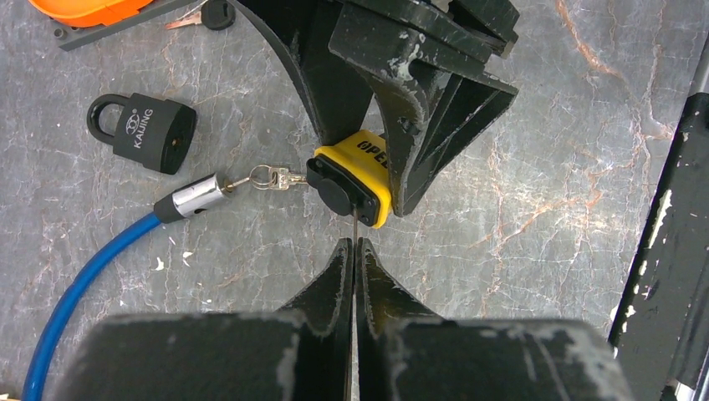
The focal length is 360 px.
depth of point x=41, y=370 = 29.6 centimeters
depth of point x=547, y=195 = 27.5 centimeters
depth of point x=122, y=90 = 31.0 centimeters
